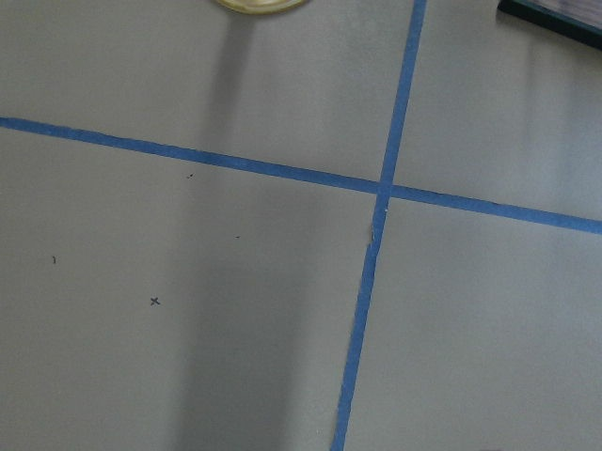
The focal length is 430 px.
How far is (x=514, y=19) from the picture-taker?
0.356m

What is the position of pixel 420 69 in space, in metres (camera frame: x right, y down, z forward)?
(0.098, -0.128, 0.357)

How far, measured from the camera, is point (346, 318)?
1.132ft

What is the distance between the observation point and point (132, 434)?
0.348 meters

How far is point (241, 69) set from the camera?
0.366m

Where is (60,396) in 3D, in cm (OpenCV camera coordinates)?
(-19.7, 14.0, 35.3)

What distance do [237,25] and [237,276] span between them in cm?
21.2

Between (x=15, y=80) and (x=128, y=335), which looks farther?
(x=15, y=80)

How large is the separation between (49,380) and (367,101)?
13.65 inches

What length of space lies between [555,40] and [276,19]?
230mm

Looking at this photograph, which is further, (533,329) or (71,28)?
(71,28)

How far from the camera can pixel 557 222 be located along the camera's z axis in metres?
0.342

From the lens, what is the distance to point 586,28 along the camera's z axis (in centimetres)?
34.3

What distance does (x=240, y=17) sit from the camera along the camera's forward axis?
37.0 cm

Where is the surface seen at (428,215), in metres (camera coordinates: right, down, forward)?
(0.101, -0.007, 0.348)

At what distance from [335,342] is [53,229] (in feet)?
0.828

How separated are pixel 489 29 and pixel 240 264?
281 millimetres

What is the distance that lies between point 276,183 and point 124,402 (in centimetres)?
21.5

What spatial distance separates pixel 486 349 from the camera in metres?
0.337

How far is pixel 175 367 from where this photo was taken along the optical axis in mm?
350
